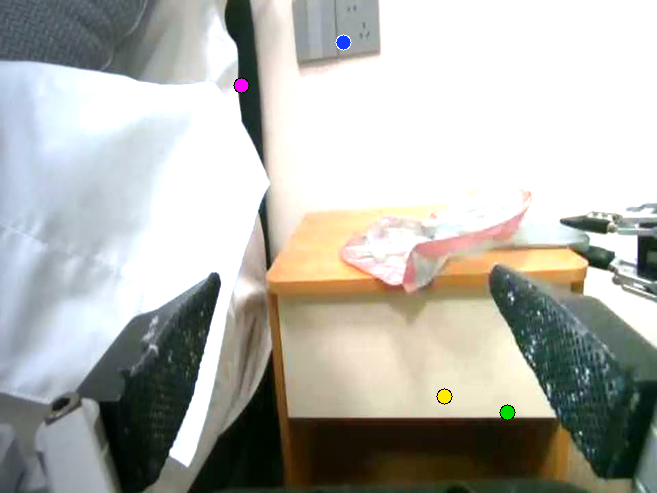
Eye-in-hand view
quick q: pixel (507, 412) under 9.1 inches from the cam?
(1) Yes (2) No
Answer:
(2)
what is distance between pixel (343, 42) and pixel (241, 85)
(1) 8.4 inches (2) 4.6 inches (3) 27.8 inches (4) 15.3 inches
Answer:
(1)
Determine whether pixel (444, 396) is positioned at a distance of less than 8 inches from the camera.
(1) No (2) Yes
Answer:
(1)
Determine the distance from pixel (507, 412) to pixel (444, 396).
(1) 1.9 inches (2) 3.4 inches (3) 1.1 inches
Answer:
(2)
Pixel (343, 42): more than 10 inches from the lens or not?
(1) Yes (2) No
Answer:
(1)
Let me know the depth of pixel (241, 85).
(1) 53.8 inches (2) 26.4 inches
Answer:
(2)
